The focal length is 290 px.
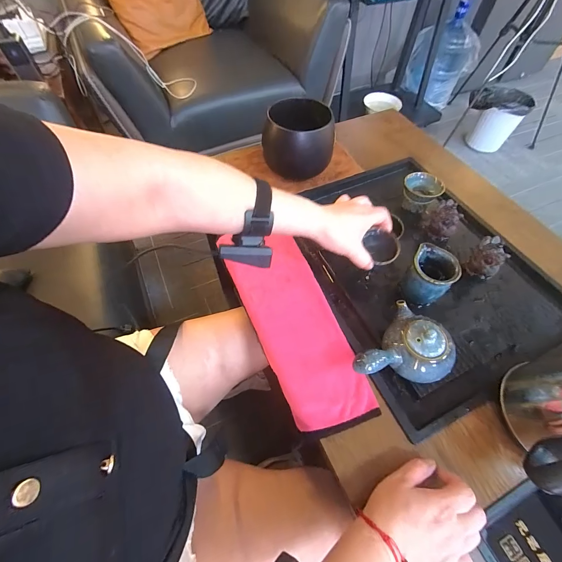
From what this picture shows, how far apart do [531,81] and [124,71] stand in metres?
2.449

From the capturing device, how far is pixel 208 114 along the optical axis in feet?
3.778

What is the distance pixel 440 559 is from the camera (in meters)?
0.283

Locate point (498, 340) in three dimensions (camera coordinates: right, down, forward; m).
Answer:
(0.340, 0.093, 0.453)

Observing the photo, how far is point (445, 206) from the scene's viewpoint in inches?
20.52

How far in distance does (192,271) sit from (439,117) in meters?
1.591

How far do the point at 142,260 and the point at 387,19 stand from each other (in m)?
1.809

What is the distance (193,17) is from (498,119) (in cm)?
149.3

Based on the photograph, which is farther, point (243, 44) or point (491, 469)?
point (243, 44)

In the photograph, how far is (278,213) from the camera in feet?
1.182

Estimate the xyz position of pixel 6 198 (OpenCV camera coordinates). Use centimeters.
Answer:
(-17.0, -5.1, 18.1)

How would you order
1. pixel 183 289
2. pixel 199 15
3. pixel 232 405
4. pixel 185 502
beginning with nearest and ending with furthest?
pixel 185 502 → pixel 232 405 → pixel 183 289 → pixel 199 15

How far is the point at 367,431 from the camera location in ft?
1.239

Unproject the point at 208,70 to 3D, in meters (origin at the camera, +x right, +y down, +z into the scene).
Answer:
(-0.335, -0.971, 1.354)

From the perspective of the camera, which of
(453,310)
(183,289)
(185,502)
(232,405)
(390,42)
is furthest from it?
(390,42)

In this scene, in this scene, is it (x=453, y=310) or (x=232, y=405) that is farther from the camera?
(x=232, y=405)

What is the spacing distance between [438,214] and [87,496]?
1.909 feet

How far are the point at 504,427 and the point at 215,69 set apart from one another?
1642 mm

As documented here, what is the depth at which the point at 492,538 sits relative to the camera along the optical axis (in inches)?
12.52

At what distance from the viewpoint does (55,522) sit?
140mm

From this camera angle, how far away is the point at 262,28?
1.382 meters

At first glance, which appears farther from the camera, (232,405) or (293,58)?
(293,58)

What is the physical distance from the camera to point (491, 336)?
0.457 m
